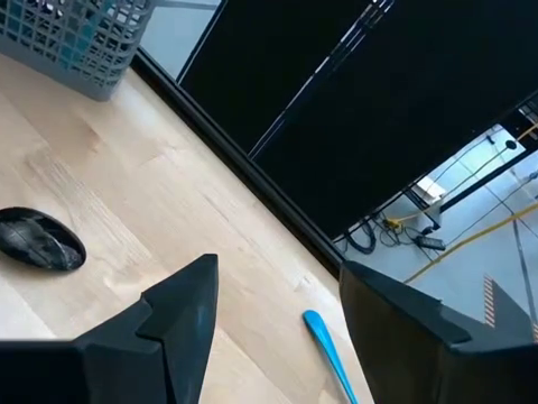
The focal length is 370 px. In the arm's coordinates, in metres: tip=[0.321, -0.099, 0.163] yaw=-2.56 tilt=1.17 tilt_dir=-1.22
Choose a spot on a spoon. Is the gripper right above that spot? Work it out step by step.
Spoon: pixel (28, 235)
Where the gripper would land: below the image
Gap right in the image ≈ -0.092 m
Gap up in the image ≈ 0.087 m
Image right, in the arm's axes = (cos(yaw), sin(yaw)) = (cos(-2.56), sin(-2.56)) = (-0.836, -0.549)
Image up, in the arm's axes = (-sin(yaw), cos(yaw)) = (0.549, -0.836)
Move = gap right × image right + gap up × image up = -0.092 × (-0.836, -0.549) + 0.087 × (0.549, -0.836) = (0.125, -0.022) m
Goal = tip + move = (0.321, -0.099) + (0.125, -0.022) = (0.446, -0.121) m
Length of the move = √(0.125² + (-0.022)²) = 0.127 m
Lined up (within 0.02 m)? 0.127 ≥ 0.02, so no
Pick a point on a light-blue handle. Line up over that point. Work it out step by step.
Light-blue handle: pixel (312, 319)
Where the gripper would land: below the image
Gap right in the image ≈ 0.157 m
Gap up in the image ≈ 0.098 m
Image right, in the arm's axes = (cos(yaw), sin(yaw)) = (cos(-2.56), sin(-2.56)) = (-0.836, -0.549)
Image up, in the arm's axes = (-sin(yaw), cos(yaw)) = (0.549, -0.836)
Move = gap right × image right + gap up × image up = 0.157 × (-0.836, -0.549) + 0.098 × (0.549, -0.836) = (-0.077, -0.168) m
Goal = tip + move = (0.321, -0.099) + (-0.077, -0.168) = (0.244, -0.267) m
Length of the move = √((-0.077)² + (-0.168)²) = 0.185 m
Lined up before moving (within 0.02 m)? 0.185 ≥ 0.02, so no
